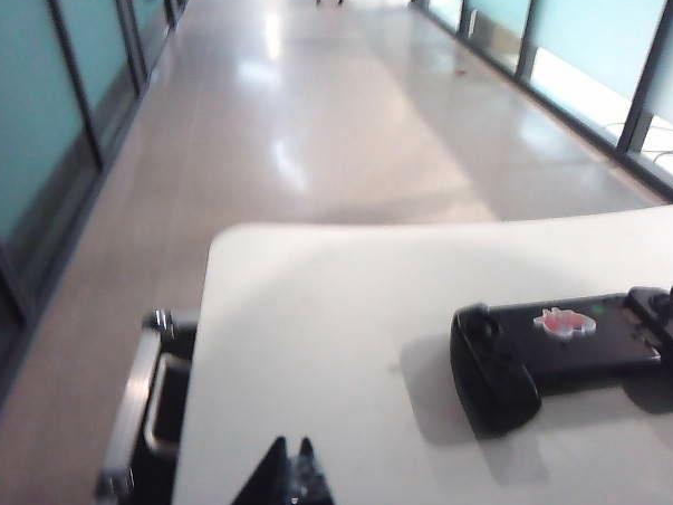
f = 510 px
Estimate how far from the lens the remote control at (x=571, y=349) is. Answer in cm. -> 41.5 centimeters
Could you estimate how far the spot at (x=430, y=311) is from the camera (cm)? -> 49.2 centimeters
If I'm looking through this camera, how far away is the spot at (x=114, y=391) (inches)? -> 50.8 inches
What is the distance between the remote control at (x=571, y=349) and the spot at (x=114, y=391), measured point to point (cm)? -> 118.8 centimeters
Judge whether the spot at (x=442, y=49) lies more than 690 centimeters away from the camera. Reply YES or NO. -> NO
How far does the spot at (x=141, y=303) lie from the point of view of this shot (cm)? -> 156.2 centimeters
